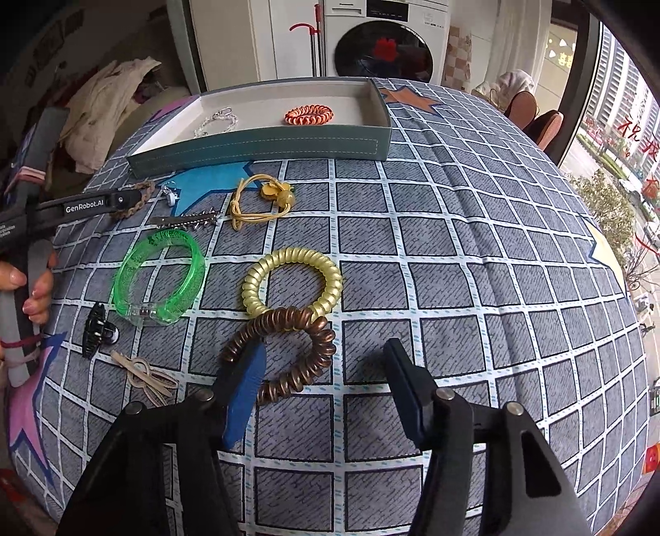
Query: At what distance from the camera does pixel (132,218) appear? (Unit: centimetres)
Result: about 19.2 centimetres
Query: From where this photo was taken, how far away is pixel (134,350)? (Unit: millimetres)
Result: about 127 millimetres
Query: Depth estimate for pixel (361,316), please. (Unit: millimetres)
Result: about 136 millimetres
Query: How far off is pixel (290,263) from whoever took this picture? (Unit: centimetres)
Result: about 15.6 centimetres
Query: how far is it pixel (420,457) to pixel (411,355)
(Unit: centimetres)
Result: about 5.5 centimetres
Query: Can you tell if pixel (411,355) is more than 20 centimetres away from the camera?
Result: no
